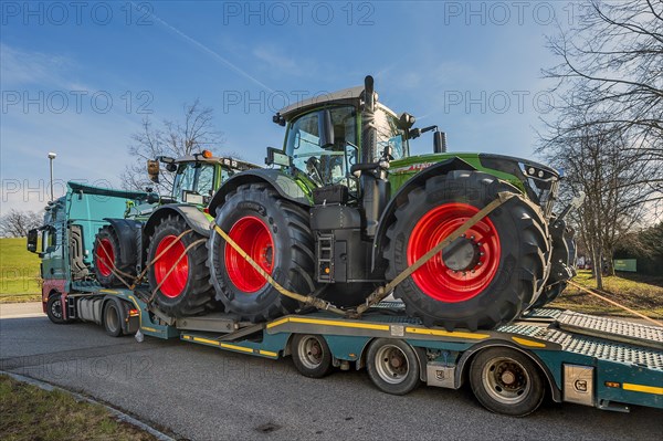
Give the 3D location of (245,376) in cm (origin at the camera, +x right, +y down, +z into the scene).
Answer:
(-105, 192, 520)

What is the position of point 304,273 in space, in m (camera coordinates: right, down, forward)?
(-0.33, 0.64, 5.09)

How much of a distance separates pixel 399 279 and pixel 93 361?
189 inches

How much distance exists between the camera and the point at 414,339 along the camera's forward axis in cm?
416

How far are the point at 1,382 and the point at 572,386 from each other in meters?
5.99

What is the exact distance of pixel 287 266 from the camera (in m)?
5.08

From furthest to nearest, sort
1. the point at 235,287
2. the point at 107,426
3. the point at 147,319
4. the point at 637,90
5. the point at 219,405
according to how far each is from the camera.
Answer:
the point at 637,90 > the point at 147,319 > the point at 235,287 > the point at 219,405 > the point at 107,426

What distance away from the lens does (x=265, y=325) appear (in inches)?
211

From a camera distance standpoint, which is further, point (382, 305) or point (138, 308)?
point (138, 308)

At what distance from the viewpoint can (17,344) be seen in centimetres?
783

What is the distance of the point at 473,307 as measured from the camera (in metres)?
3.78

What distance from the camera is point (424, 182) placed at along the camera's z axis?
4.39 m

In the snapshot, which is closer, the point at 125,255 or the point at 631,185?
the point at 125,255

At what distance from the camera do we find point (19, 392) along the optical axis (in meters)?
4.53

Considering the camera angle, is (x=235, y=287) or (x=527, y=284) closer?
(x=527, y=284)

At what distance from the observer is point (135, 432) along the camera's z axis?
348 cm

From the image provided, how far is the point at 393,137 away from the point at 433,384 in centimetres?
329

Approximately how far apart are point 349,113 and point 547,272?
3.00 metres

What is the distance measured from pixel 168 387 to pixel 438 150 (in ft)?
15.5

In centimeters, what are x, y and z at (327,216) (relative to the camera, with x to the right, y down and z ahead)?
(-5, -5, 502)

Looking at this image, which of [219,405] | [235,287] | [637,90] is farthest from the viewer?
[637,90]

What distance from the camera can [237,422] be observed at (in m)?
3.77

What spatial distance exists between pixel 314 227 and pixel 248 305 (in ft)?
4.54
